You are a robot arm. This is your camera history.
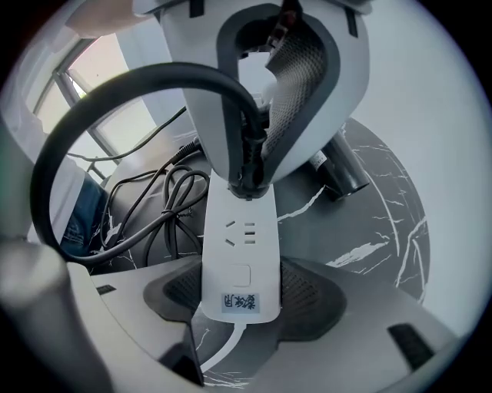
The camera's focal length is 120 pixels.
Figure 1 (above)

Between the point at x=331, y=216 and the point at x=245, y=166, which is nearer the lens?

the point at x=245, y=166

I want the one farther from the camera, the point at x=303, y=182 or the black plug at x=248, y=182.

the point at x=303, y=182

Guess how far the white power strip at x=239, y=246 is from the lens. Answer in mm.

approximately 81 mm

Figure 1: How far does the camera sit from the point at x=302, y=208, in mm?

approximately 125 mm

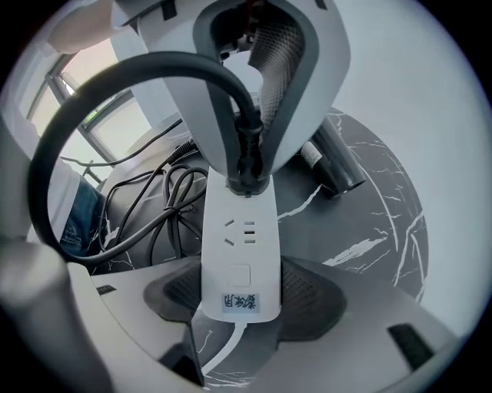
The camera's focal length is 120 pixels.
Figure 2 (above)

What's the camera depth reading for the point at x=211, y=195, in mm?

approximately 98 mm

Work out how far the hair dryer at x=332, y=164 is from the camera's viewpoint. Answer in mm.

approximately 104 mm

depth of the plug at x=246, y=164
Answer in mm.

approximately 65 mm

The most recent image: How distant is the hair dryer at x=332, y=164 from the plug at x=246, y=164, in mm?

approximately 100 mm

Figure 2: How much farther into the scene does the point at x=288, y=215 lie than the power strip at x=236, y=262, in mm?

approximately 45 mm

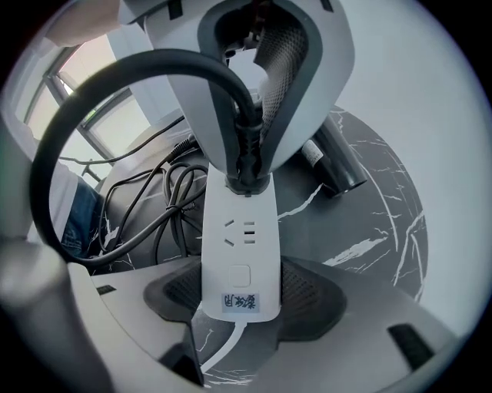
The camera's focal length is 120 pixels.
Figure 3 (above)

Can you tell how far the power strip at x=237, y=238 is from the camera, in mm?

approximately 84 mm

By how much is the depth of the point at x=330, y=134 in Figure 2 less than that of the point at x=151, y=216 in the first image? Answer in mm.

30 mm

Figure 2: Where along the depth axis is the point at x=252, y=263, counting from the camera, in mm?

approximately 76 mm

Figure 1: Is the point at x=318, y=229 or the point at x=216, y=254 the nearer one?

the point at x=216, y=254

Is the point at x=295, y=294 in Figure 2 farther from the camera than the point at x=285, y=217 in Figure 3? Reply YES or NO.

NO

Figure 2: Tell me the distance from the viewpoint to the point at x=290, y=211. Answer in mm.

approximately 123 mm

